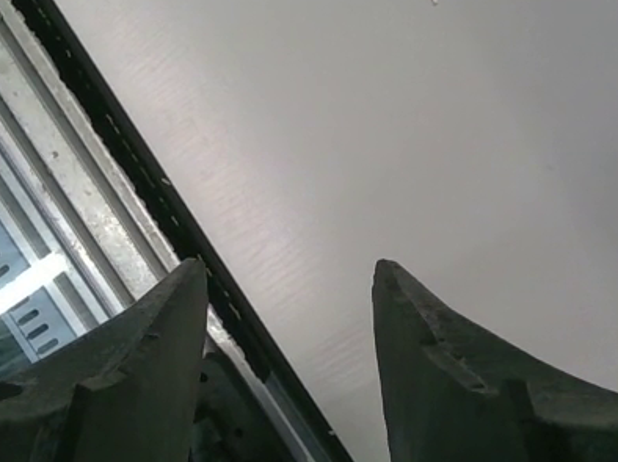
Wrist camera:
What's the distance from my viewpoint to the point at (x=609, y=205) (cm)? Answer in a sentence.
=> The point at (x=609, y=205) has a depth from the camera of 31.9 cm.
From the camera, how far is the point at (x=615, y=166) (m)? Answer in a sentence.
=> From the viewpoint of this photo, the point at (x=615, y=166) is 0.314 m away.
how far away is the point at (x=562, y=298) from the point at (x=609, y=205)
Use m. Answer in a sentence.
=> The distance of the point at (x=609, y=205) from the point at (x=562, y=298) is about 0.055 m.
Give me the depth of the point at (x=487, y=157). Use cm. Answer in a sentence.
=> The point at (x=487, y=157) appears at a camera distance of 32.4 cm.
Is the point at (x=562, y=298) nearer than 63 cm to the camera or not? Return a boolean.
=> true
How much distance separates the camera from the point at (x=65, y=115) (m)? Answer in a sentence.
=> The z-distance from the camera to the point at (x=65, y=115) is 0.357 m.
